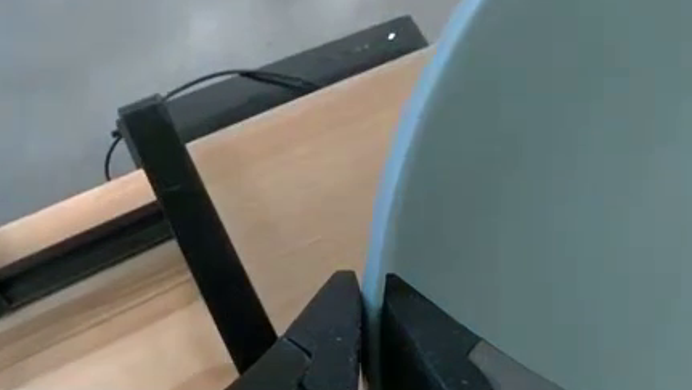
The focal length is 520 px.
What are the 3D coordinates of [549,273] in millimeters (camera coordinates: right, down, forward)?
(48, 19, 124)

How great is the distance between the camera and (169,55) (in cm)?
123.3

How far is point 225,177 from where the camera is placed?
0.153m

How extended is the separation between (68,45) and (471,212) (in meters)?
1.322

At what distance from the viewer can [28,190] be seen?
1.087 metres

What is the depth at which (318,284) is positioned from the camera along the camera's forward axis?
150mm

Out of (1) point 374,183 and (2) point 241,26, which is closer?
(1) point 374,183

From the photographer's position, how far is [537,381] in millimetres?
64

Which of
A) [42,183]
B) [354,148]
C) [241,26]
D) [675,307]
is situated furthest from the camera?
[241,26]

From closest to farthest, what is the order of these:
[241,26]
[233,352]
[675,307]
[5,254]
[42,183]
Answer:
[233,352]
[675,307]
[5,254]
[42,183]
[241,26]

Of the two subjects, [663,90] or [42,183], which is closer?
[663,90]

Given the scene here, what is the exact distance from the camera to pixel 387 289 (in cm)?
9.5

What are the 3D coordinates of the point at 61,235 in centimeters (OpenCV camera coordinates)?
(-15.0, 2.1, 26.6)

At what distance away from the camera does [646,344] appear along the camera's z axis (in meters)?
0.136

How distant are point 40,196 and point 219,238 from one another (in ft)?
3.794

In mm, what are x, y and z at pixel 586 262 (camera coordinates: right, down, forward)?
(58, 16, 127)

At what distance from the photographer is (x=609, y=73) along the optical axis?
117 mm

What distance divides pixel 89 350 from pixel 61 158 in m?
1.000

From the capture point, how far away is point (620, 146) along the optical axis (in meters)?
0.123

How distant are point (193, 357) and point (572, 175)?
0.732 ft

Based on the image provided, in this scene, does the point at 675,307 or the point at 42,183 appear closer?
the point at 675,307

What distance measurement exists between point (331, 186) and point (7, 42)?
1321 millimetres

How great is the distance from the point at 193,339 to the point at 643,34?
0.246m
